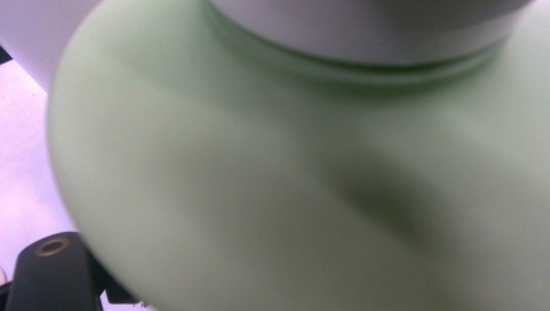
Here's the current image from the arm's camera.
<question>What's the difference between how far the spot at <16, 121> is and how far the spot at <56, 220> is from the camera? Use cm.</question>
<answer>5.2 centimeters.</answer>
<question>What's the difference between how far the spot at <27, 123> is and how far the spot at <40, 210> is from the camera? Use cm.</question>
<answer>4.7 centimeters.</answer>
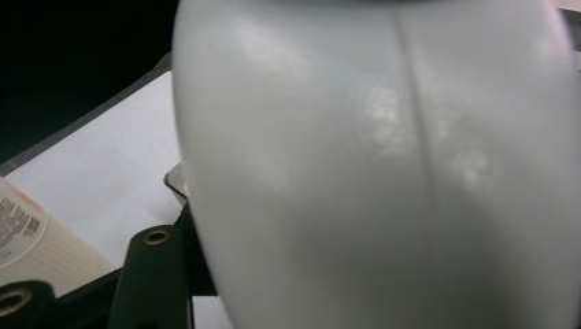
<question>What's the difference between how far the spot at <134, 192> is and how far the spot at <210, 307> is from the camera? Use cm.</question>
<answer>9.1 centimeters.</answer>
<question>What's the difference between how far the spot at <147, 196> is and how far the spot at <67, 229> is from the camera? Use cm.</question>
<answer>11.6 centimeters.</answer>
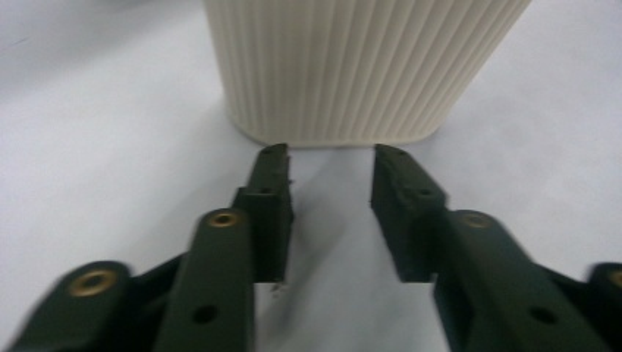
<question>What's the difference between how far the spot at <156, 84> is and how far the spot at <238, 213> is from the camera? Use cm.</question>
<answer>6.8 centimeters.</answer>
